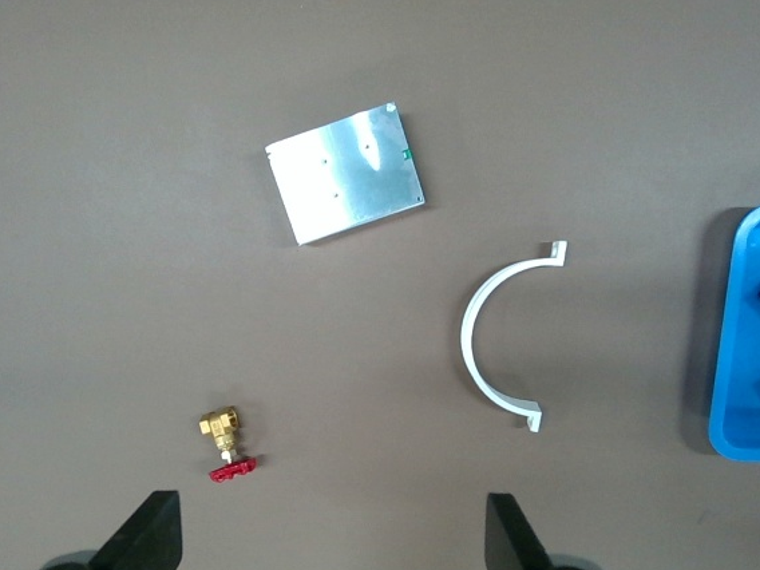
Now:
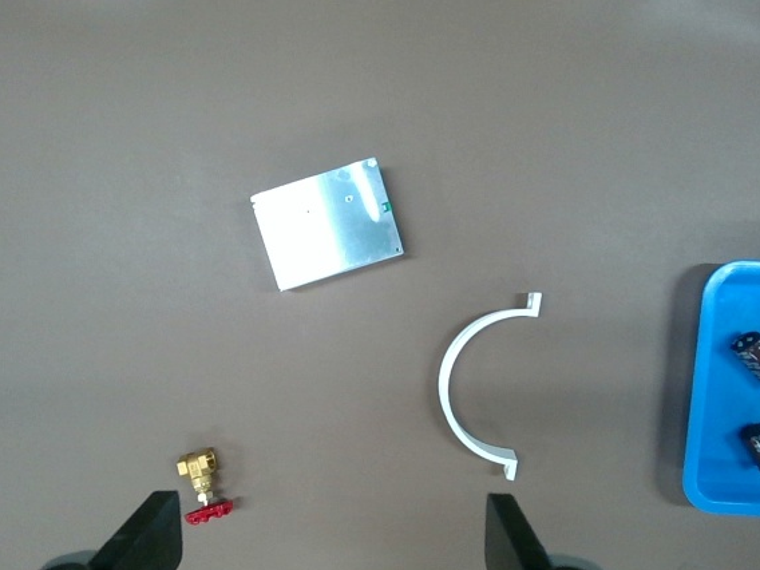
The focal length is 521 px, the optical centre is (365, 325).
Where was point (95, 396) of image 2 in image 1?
[114, 358]
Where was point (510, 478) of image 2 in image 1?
[534, 430]
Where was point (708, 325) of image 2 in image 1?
[738, 272]
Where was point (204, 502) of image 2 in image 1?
[227, 460]
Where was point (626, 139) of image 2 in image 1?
[657, 77]
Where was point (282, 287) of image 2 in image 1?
[301, 241]
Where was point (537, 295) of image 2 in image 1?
[562, 243]
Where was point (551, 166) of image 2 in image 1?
[577, 108]
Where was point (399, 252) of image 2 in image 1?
[420, 201]
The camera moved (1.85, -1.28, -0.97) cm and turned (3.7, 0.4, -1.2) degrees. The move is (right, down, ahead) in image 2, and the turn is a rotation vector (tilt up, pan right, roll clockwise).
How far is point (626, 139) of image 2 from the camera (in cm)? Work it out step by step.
Match in image 1: (657, 77)
Lens distortion: small
Corrected for the turn = (657, 77) rotated by (-3.7, -0.4, 1.2) degrees = (649, 124)
Shift in x = 649 - 626 = 23 px
Pixels from centre = 649 - 365 = 284 px
Depth = (focal length * move right - pixels from centre * move ahead) / shift = (521 * 1.85 - 284 * (-0.97)) / 23 = (963.85 - (-275.48)) / 23 = 1239.33 / 23 = 53.9 cm
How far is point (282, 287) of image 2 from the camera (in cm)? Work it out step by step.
Match in image 1: (301, 241)
Lens distortion: small
Corrected for the turn = (301, 241) rotated by (-3.7, -0.4, 1.2) degrees = (299, 274)
Shift in x = 299 - 282 = 17 px
Pixels from centre = 299 - 365 = -66 px
Depth = (focal length * move right - pixels from centre * move ahead) / shift = (521 * 1.85 - (-66) * (-0.97)) / 17 = (963.85 - 64.02) / 17 = 899.83 / 17 = 52.9 cm
